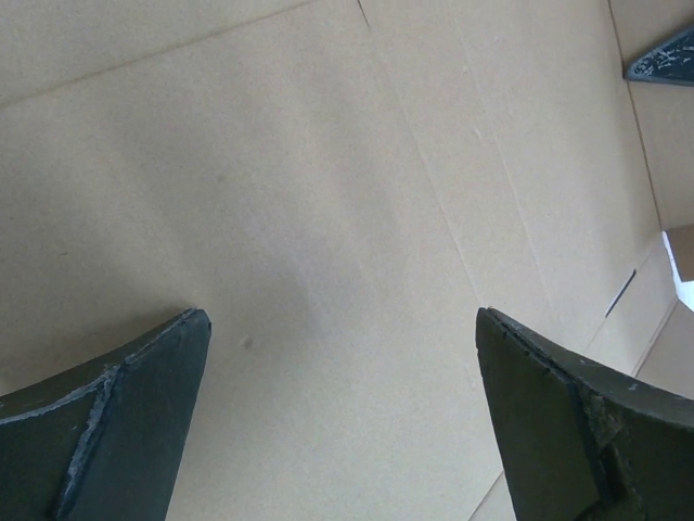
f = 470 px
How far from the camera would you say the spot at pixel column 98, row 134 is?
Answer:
It's about 13.6 centimeters away.
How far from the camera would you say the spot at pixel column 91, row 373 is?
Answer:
It's about 9.1 centimeters away.
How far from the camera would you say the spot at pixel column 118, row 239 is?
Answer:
It's about 14.0 centimeters away.
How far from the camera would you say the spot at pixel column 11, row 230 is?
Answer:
It's about 12.3 centimeters away.
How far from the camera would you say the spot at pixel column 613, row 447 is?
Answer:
It's about 7.5 centimeters away.
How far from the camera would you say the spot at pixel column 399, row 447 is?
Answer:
It's about 21.1 centimeters away.
